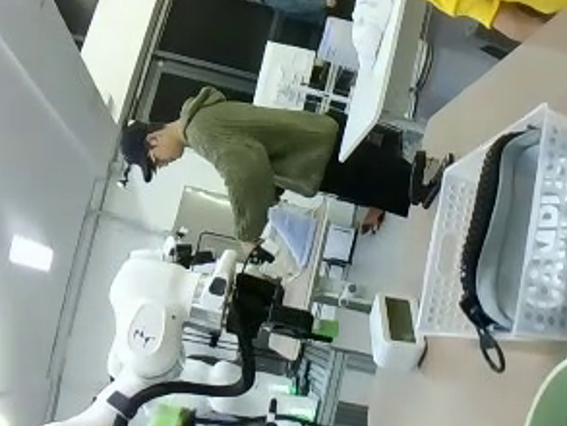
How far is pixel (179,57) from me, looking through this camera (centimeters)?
606 cm
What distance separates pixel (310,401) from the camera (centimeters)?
240 cm
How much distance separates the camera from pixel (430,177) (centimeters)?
120 cm
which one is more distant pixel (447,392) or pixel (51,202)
pixel (51,202)
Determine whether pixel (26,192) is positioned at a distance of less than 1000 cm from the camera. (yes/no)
yes
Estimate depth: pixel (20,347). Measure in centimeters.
455 cm
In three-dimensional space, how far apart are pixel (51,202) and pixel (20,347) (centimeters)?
102 cm
